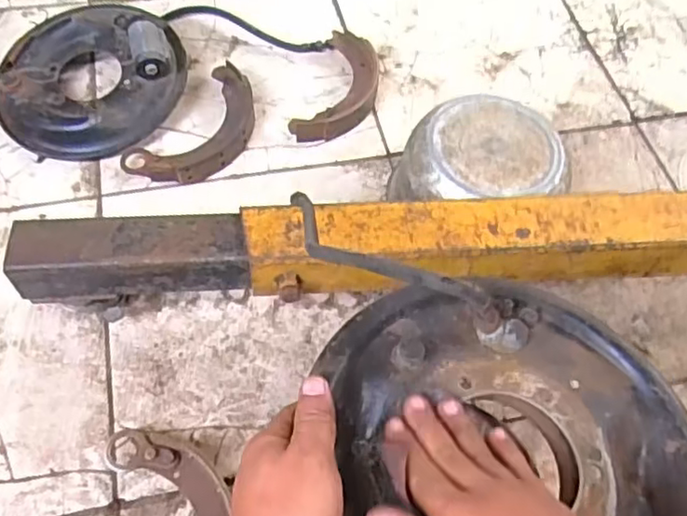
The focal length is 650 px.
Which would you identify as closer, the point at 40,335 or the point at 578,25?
the point at 40,335

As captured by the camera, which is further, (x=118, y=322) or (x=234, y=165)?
(x=234, y=165)

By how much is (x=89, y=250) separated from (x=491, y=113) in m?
0.495

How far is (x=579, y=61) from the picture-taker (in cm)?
104.2

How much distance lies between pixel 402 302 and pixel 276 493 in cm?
17.5

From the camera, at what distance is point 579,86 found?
1017 mm

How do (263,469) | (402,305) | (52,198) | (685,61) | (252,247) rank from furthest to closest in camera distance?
(685,61) → (52,198) → (252,247) → (402,305) → (263,469)

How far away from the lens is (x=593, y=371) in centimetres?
46.5

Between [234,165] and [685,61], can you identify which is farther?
[685,61]

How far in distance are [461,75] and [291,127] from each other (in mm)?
293

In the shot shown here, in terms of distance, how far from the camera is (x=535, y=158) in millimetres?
775

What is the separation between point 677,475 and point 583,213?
329 millimetres

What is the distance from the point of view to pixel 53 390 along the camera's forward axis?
2.367 feet

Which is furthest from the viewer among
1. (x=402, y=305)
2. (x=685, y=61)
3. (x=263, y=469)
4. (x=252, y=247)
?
(x=685, y=61)

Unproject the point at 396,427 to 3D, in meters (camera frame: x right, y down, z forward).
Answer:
(0.033, 0.106, 0.404)

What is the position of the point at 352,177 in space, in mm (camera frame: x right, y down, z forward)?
(12, -112, 904)

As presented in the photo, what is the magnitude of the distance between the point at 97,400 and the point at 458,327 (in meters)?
0.450

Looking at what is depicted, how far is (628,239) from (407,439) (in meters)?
0.402

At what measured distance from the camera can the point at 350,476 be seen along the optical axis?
0.416 meters

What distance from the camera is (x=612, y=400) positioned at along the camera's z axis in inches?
17.87

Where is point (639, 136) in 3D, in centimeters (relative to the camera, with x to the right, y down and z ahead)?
(44.7, -18.3, 97.8)

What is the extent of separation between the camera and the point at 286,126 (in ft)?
3.061

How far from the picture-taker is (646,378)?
46.0 cm
